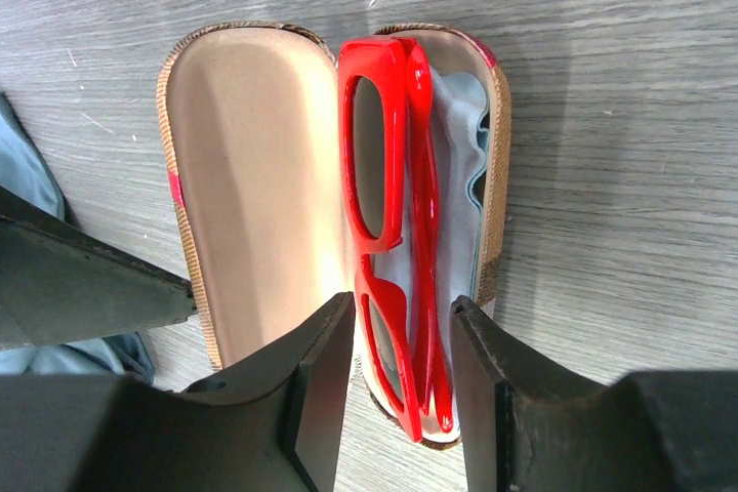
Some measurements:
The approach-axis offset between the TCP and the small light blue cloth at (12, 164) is 21.4 centimeters.
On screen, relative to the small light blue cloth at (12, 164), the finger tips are lower.
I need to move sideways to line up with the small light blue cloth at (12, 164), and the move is 33.1 centimeters left.
